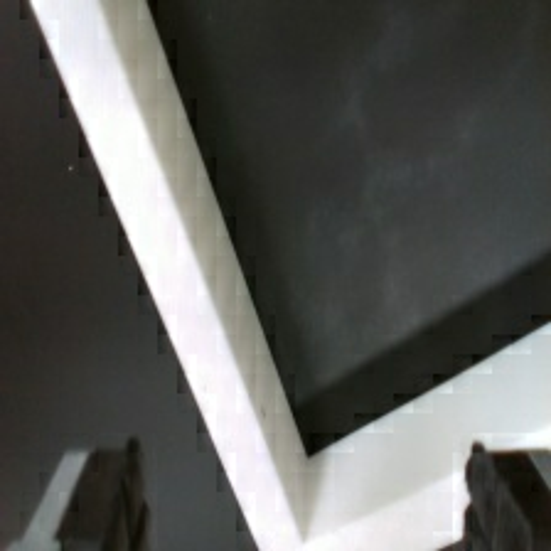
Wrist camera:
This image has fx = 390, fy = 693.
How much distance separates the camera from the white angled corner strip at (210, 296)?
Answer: roughly 146 mm
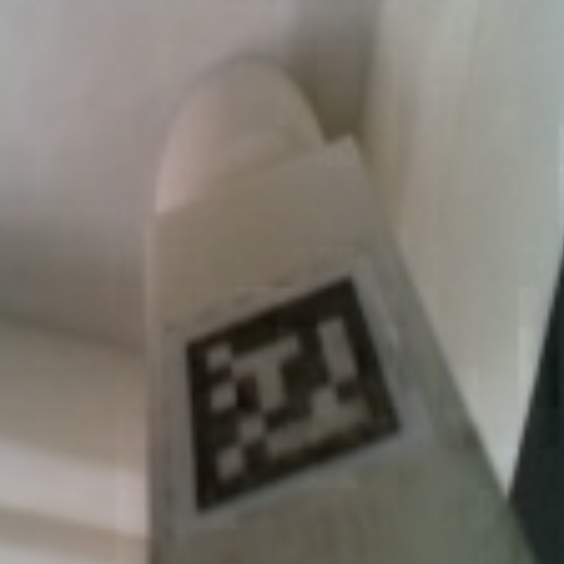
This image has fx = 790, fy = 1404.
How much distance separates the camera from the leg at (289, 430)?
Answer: roughly 83 mm
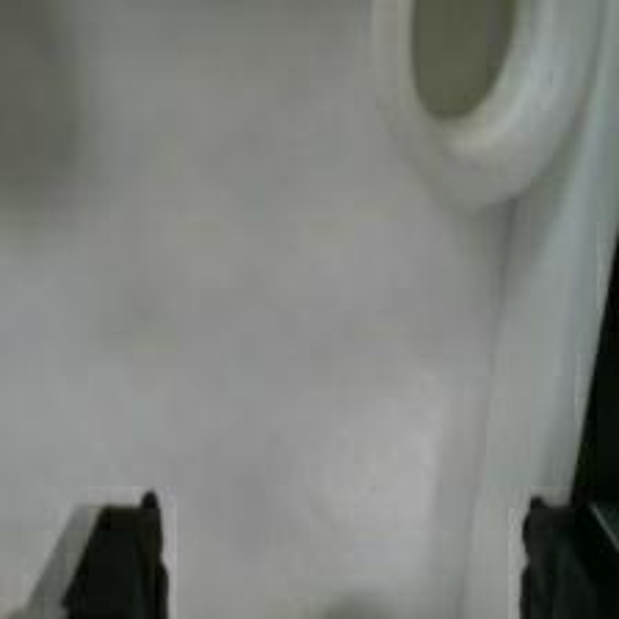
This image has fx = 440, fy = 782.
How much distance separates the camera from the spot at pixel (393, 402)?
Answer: roughly 114 mm
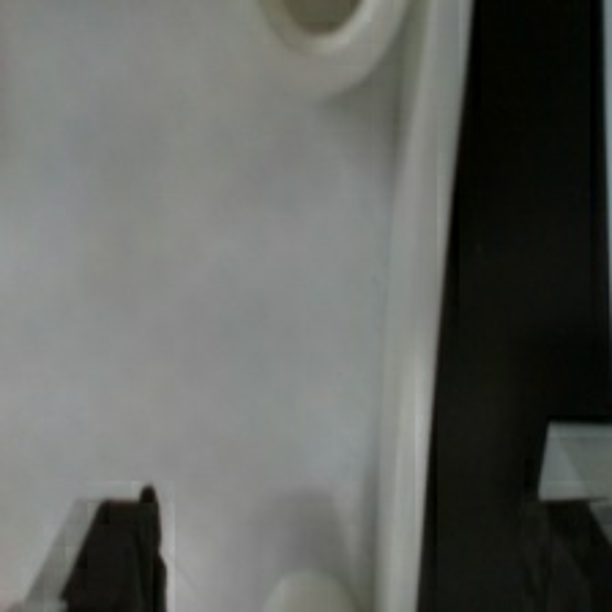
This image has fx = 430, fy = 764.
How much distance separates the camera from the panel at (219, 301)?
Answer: roughly 116 mm
